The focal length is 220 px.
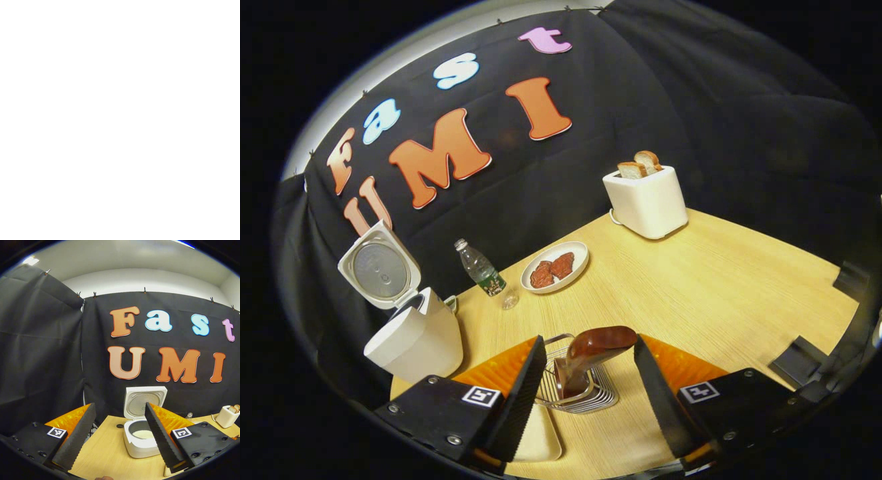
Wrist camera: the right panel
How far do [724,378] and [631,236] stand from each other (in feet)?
1.568

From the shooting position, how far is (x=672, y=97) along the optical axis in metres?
0.593

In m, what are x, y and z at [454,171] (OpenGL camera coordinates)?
(-0.383, 0.272, -0.654)

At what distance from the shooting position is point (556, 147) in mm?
682

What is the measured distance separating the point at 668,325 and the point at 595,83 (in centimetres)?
88.3

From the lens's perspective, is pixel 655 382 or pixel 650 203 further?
pixel 650 203

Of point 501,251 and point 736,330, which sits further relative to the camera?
point 501,251

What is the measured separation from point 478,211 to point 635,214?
54.3 centimetres

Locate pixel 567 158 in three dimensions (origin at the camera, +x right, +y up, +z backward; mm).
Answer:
(19, 324, -704)

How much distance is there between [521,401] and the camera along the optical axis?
7.3 cm

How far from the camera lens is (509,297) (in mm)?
492

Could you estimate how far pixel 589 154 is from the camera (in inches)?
27.81

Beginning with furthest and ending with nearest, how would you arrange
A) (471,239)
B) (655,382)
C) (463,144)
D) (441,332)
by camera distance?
(471,239) → (463,144) → (441,332) → (655,382)

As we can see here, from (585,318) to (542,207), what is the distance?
1.681 feet

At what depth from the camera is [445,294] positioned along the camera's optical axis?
2.710 feet

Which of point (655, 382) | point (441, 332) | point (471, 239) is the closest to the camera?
point (655, 382)

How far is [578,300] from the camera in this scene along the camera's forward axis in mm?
397

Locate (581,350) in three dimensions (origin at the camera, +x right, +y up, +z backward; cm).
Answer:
(1.0, -7.5, -11.2)

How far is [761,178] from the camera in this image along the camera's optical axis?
0.448 m

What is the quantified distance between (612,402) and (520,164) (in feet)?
2.455

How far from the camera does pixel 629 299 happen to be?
1.084ft

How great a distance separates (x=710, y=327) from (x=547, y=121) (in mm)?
778

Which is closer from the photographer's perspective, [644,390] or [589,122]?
[644,390]
